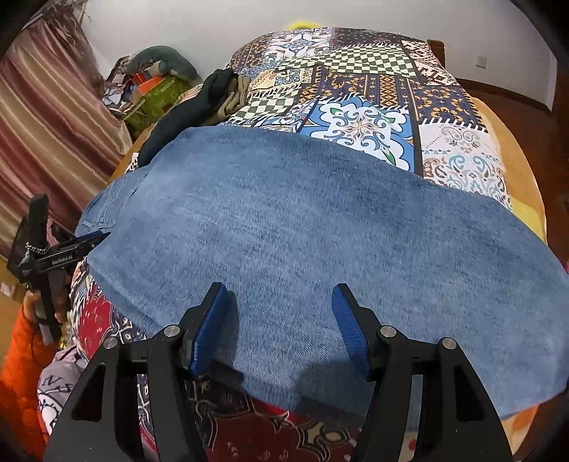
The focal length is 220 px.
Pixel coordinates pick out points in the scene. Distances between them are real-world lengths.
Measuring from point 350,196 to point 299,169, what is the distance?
1.81 inches

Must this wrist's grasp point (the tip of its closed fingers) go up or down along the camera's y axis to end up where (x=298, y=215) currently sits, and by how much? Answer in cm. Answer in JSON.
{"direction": "up", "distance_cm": 5.1}

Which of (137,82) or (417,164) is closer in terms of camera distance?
(417,164)

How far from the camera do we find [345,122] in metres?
0.23

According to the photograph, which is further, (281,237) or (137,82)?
(137,82)

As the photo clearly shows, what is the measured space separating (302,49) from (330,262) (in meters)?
0.63

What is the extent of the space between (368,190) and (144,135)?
1055 mm

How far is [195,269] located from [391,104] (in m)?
0.30

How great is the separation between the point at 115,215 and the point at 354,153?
351 mm

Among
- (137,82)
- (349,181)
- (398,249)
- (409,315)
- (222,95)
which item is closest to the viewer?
(409,315)

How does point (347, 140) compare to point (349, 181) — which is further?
point (347, 140)

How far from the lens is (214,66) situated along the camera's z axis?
4.175 ft

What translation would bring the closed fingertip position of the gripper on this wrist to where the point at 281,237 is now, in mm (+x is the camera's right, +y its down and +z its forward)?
(1, -36, 8)

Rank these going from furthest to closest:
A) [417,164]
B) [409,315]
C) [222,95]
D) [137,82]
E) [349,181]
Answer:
1. [137,82]
2. [222,95]
3. [417,164]
4. [349,181]
5. [409,315]

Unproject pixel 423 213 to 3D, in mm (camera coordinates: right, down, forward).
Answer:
(99, -16, 125)

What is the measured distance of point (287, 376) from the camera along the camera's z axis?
3.55 inches

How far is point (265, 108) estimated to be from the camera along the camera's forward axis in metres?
0.30

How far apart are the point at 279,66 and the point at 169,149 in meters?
0.28

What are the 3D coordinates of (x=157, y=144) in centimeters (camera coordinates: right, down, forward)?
(-22.7, -17.6, 34.4)

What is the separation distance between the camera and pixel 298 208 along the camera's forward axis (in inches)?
5.85

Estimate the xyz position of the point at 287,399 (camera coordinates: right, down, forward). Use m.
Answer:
(0.005, 0.077, 0.083)

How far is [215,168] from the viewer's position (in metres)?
0.19

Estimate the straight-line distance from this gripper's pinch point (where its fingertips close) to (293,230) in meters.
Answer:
0.04

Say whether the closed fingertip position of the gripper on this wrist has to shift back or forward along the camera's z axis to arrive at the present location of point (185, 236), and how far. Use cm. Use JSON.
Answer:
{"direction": "forward", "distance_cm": 2.1}

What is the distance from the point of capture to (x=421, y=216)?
125mm

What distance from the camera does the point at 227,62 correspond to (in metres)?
1.23

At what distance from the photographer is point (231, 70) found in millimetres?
377
